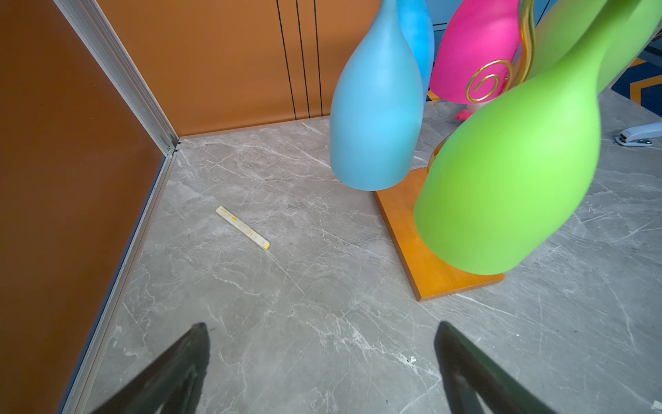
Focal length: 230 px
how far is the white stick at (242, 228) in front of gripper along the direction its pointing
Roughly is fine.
28 centimeters

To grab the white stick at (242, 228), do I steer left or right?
Left

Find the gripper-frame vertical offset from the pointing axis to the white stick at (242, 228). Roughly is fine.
13 centimeters down

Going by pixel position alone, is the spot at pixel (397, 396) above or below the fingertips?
Below

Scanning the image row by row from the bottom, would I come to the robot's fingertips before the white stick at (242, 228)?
Yes

